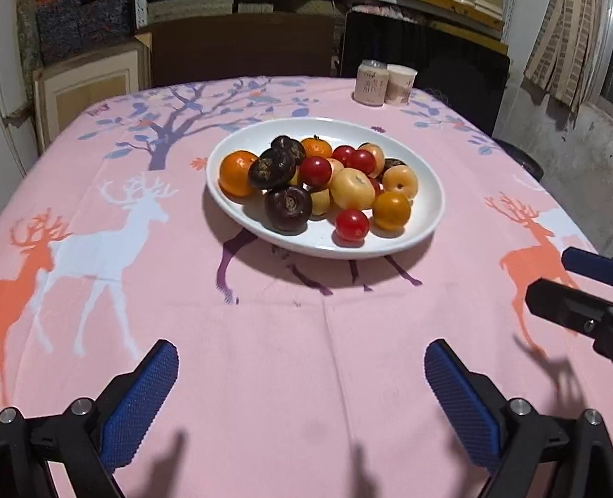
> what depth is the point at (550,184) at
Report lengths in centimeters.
122.6 cm.
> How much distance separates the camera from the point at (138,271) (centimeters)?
Somewhere near 23.5 cm.
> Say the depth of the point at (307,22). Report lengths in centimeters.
Around 109.2 cm.
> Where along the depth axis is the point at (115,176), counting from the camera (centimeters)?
About 32.6 cm from the camera.
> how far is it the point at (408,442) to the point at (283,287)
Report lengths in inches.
Looks like 6.1 in.
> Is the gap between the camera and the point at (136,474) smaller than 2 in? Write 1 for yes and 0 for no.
0
